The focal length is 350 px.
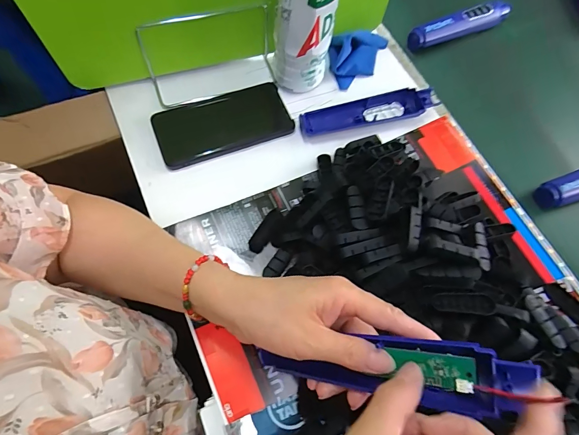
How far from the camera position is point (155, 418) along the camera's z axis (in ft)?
0.82

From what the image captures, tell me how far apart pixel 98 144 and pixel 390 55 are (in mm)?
772

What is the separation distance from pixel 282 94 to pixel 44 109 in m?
0.78

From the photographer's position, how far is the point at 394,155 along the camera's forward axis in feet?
1.30

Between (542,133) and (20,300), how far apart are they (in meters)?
0.72

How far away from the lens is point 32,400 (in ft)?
0.60

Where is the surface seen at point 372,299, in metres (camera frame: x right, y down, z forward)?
(0.057, 0.056, 0.240)

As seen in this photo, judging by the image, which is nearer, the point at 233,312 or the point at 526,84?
the point at 233,312

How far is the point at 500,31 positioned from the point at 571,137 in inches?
8.72

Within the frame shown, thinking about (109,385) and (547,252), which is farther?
(547,252)

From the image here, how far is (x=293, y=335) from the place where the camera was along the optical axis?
0.744 ft

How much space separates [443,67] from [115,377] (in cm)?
56.9

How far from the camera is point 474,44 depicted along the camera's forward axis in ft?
1.75

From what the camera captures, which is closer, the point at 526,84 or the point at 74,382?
the point at 74,382

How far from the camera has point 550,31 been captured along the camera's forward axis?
56.8 centimetres

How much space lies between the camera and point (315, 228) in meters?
0.34

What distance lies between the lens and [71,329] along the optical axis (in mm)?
214

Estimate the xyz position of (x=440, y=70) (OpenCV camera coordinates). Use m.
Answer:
(0.229, -0.223, 0.532)

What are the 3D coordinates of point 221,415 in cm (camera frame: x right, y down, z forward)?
(-5.9, 17.1, 30.3)

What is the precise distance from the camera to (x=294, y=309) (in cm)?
23.0

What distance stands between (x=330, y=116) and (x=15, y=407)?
0.39 meters

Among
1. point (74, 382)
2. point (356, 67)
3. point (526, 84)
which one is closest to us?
point (74, 382)

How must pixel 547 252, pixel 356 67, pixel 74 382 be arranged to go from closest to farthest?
1. pixel 74 382
2. pixel 547 252
3. pixel 356 67
